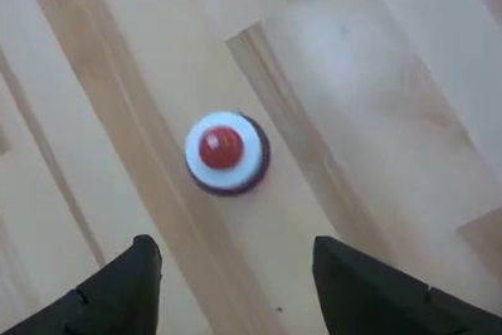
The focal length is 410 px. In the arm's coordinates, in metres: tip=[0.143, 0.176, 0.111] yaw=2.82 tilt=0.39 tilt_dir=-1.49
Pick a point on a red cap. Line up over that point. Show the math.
Red cap: pixel (224, 151)
Spot straight below the gripper: (252, 212)
Gap right in the picture: about -0.007 m
Gap up in the picture: about 0.028 m
Picture right, in the arm's axes = (cos(yaw), sin(yaw)) = (cos(2.82), sin(2.82)) = (-0.949, 0.316)
Picture up, in the arm's axes = (-sin(yaw), cos(yaw)) = (-0.316, -0.949)
Move = gap right * picture right + gap up * picture up = -0.007 * (-0.949, 0.316) + 0.028 * (-0.316, -0.949) = (-0.002, -0.029) m
Goal = tip + move = (0.143, 0.176) + (-0.002, -0.029) = (0.141, 0.147) m
Distance to move = sqrt((-0.002)^2 + (-0.029)^2) = 0.029 m
Lined up before the move (within 0.02 m)? 0.029 >= 0.02, so no
